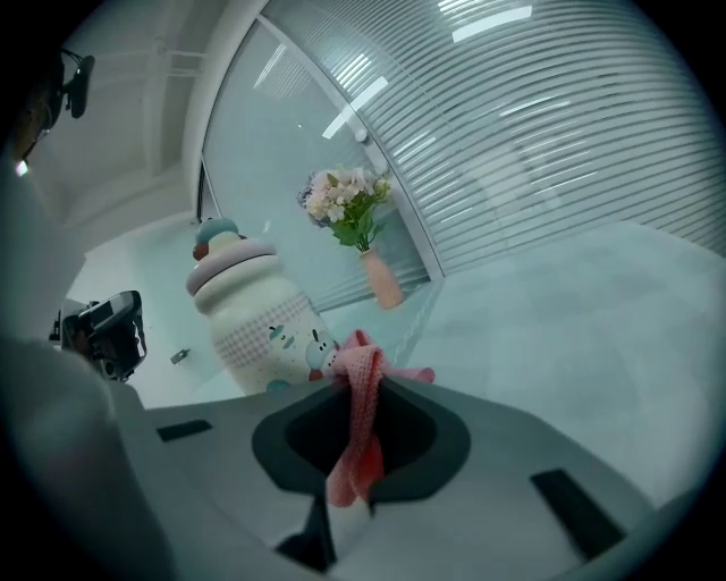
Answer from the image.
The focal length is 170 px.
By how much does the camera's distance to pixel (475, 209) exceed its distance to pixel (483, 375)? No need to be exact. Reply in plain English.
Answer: 0.19m more distance.
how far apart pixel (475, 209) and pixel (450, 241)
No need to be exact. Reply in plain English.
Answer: Just about 0.09m.
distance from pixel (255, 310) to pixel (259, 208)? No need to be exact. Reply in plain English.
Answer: Close to 0.83m.
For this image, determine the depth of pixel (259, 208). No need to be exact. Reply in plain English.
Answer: Approximately 0.68m.
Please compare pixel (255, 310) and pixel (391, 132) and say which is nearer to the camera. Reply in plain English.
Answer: The nearer one is pixel (255, 310).
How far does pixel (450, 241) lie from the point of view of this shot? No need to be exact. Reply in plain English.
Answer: 0.36m.
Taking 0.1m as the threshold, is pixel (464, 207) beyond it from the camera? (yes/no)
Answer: Yes
